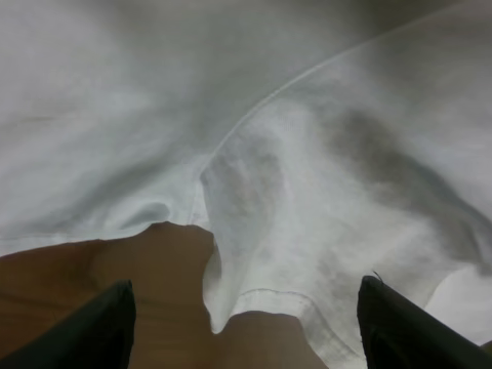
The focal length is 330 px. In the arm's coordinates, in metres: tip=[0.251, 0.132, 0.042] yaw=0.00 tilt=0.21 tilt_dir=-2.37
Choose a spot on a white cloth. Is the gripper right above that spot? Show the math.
White cloth: pixel (125, 114)
Where the gripper would land: (260, 211)
Offset right in the picture: about -0.055 m
Offset up in the picture: about 0.034 m
Picture right, in the arm's axes = (cos(yaw), sin(yaw)) = (cos(0.00), sin(0.00)) = (1.000, 0.000)
Picture up, in the arm's axes = (-sin(yaw), cos(yaw)) = (0.000, 1.000)
Move = offset right * picture right + offset up * picture up = -0.055 * (1.000, 0.000) + 0.034 * (0.000, 1.000) = (-0.055, 0.034) m
Goal = tip + move = (0.251, 0.132) + (-0.055, 0.034) = (0.196, 0.166) m
Distance to move = sqrt((-0.055)^2 + 0.034^2) = 0.065 m
Lined up (within 0.02 m)? 0.065 >= 0.02, so no
